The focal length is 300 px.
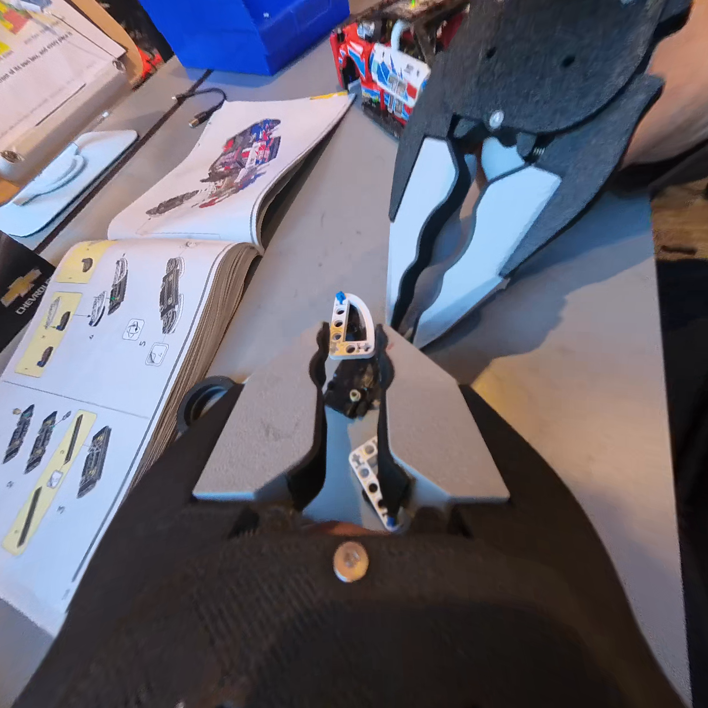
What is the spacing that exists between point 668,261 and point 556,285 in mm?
185

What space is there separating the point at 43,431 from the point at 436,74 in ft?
1.059

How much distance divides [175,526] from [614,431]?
17.8 centimetres

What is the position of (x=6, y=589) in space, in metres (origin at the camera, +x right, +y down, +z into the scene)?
(-0.198, 0.134, 0.169)

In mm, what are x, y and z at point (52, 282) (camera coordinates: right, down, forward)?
(-274, -65, 270)

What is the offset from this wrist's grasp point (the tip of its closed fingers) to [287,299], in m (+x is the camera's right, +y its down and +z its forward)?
(-0.051, -0.027, 0.076)

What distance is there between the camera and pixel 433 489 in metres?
0.065

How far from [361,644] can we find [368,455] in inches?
4.29

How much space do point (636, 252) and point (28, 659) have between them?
0.404 m

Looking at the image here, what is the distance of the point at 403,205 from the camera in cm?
15.7

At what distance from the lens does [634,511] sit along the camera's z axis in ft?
0.411

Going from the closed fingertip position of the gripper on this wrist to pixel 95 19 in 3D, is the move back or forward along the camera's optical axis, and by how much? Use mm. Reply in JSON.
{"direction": "forward", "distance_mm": 227}

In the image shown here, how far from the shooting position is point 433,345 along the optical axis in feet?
0.597

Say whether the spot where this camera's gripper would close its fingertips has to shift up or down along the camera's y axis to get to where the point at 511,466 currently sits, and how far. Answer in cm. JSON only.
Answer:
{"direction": "down", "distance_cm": 4.1}

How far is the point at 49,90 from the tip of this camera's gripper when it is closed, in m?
0.478

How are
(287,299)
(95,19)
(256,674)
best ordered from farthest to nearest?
1. (95,19)
2. (287,299)
3. (256,674)

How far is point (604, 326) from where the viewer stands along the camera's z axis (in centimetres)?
16.3

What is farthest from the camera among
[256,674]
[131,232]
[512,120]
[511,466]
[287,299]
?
[131,232]

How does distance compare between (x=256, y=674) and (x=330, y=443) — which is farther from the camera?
(x=330, y=443)

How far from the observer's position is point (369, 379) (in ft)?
0.563

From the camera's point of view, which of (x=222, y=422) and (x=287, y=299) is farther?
(x=287, y=299)

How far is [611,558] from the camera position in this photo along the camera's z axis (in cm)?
12.0

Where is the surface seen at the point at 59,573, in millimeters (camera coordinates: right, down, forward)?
(-157, 117, 158)

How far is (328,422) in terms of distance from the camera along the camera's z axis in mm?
175

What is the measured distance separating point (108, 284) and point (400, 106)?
0.303 meters

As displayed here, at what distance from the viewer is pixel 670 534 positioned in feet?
0.392

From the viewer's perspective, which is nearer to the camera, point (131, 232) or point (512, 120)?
point (512, 120)
